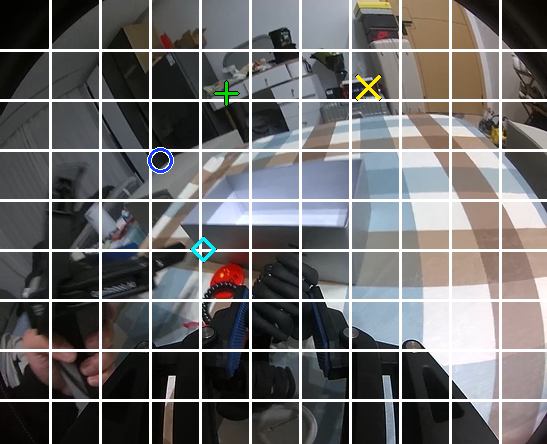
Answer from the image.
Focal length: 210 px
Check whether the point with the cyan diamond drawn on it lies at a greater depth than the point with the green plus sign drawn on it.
No.
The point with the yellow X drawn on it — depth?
Maybe 101.0 cm.
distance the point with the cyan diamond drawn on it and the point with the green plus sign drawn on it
It comes to 183.7 cm.
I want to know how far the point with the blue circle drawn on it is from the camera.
239.8 cm, roughly.
